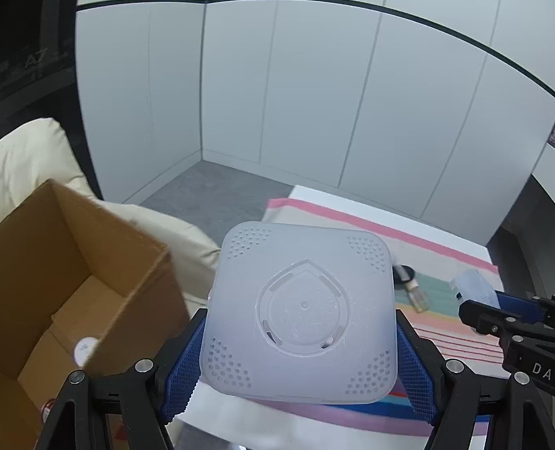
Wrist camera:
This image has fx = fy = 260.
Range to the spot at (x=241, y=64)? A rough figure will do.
Looks like 1.13 m.

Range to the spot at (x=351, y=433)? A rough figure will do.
Looks like 0.23 m.

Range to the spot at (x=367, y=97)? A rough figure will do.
Looks like 0.99 m.

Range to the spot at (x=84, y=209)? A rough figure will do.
Looks like 0.26 m.

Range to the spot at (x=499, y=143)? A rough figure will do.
Looks like 0.79 m.

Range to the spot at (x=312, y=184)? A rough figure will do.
Looks like 1.39 m.

